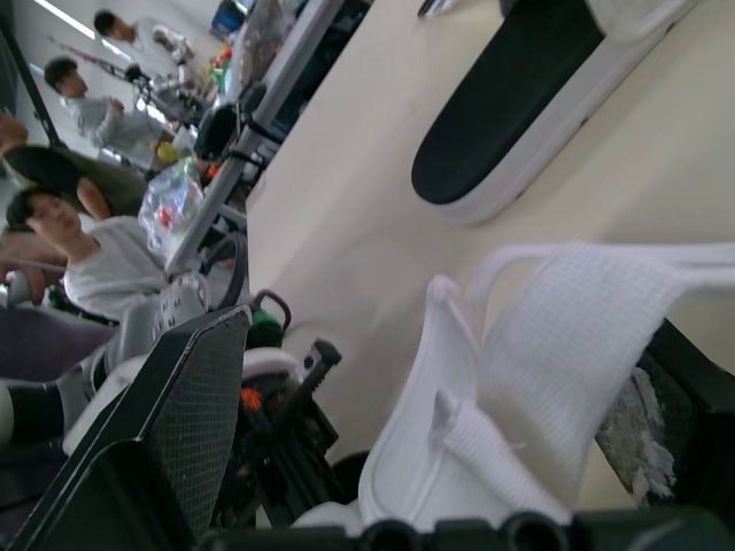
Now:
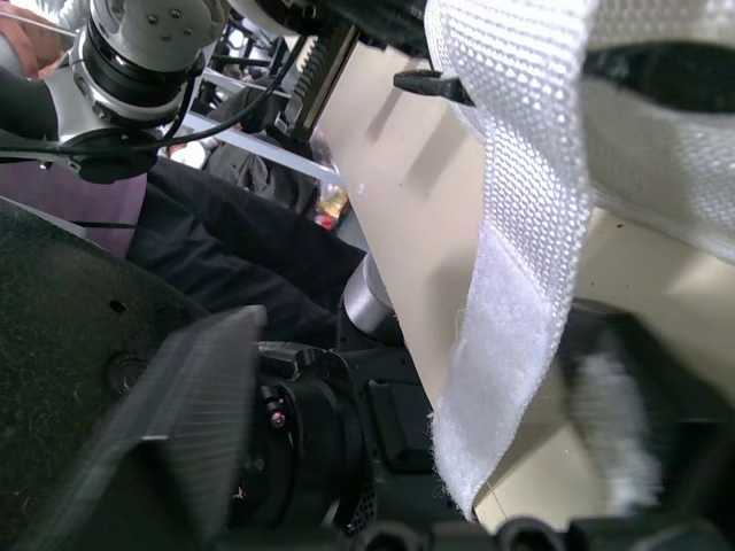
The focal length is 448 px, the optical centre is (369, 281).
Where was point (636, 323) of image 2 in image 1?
on the gripper
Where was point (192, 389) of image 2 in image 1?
on the gripper
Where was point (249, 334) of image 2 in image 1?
on the gripper
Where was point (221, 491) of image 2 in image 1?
on the gripper
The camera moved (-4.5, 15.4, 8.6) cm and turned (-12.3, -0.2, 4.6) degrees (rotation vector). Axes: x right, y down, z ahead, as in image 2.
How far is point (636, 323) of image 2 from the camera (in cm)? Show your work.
Match in image 1: it moves with the camera, so can't triangulate
Depth by eye ≈ 7.8 cm
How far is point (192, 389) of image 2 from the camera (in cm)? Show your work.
Match in image 1: it moves with the camera, so can't triangulate
Depth by eye ≈ 6.9 cm
